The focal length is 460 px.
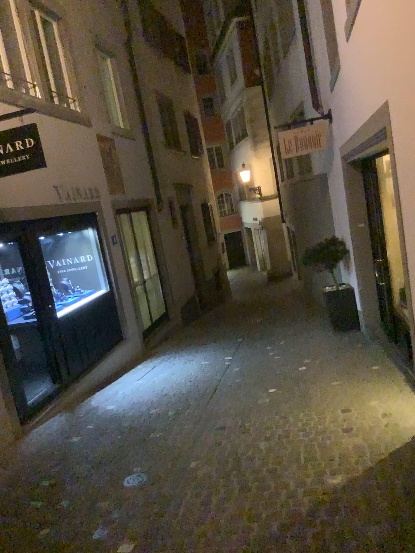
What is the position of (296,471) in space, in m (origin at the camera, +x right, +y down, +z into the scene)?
(0.59, 1.33, 3.04)

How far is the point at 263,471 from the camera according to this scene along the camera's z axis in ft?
10.3

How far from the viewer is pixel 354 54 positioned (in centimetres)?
352

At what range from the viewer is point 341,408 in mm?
3959

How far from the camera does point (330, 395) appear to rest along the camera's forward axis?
4305mm

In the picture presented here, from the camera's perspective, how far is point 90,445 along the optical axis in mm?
4035

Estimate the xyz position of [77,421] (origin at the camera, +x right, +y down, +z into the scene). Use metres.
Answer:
(-1.31, 1.54, 4.69)

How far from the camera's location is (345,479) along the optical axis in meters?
2.82

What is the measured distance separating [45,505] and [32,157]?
2.82 meters

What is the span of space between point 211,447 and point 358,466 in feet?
3.97

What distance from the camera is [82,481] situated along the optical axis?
3375 millimetres

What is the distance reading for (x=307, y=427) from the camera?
3717 millimetres

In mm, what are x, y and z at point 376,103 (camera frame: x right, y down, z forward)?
(1063, -1046, 2885)

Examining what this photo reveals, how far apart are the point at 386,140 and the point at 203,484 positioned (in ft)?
8.48

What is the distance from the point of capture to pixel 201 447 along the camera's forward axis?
3.72 m
